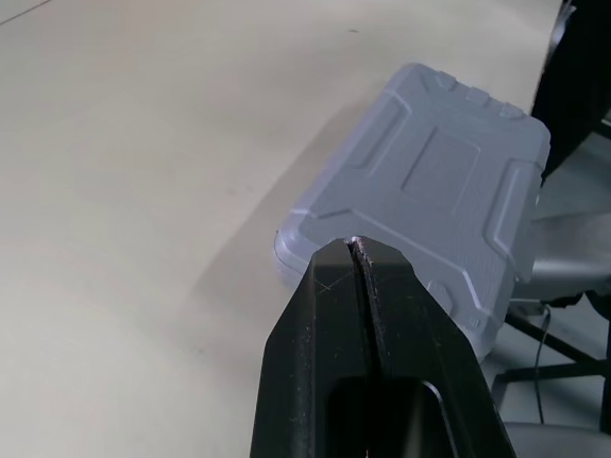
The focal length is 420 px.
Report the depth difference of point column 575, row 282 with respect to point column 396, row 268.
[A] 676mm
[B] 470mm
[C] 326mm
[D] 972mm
C
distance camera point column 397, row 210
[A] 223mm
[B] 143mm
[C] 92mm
A
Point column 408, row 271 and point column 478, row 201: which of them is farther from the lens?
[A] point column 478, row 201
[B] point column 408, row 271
A
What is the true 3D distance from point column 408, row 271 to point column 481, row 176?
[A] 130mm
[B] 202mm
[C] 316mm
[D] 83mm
B
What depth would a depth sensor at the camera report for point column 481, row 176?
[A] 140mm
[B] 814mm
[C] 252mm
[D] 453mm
C
